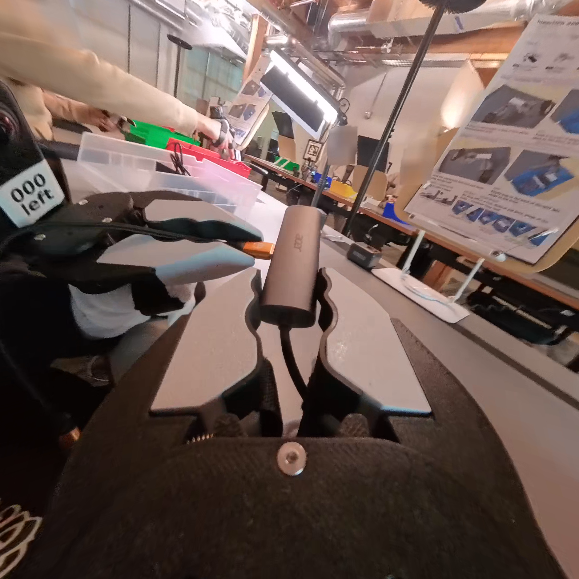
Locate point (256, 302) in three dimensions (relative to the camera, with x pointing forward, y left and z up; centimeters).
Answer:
(10.2, 1.4, -0.5)

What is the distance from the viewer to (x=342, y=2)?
4030 mm

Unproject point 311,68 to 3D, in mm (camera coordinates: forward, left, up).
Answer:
(4753, -425, 4276)

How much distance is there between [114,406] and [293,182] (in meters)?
2.906

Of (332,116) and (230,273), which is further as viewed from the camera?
(332,116)

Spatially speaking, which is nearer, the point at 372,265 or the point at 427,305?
the point at 427,305

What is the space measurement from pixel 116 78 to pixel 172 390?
2.493ft

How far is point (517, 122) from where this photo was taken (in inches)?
19.44

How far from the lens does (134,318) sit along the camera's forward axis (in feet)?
0.703

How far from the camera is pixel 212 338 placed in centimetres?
8.4

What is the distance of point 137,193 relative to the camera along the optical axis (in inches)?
7.78

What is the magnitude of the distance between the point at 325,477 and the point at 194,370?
0.146 ft

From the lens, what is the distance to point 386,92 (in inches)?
186.20

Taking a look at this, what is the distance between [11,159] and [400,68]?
633.6cm

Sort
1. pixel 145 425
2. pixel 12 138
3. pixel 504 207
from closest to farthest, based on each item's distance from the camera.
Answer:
pixel 145 425 → pixel 12 138 → pixel 504 207

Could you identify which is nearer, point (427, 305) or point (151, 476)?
point (151, 476)

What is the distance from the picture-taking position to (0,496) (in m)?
0.142

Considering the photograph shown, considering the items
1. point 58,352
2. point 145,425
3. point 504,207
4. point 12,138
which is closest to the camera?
point 145,425

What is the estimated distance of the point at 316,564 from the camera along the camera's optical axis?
3.8 cm

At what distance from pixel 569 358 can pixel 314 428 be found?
3.788 m

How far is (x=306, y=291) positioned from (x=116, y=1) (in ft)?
25.578

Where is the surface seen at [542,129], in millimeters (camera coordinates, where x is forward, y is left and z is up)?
(467, -483, 305)

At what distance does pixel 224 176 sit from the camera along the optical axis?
65.6 centimetres
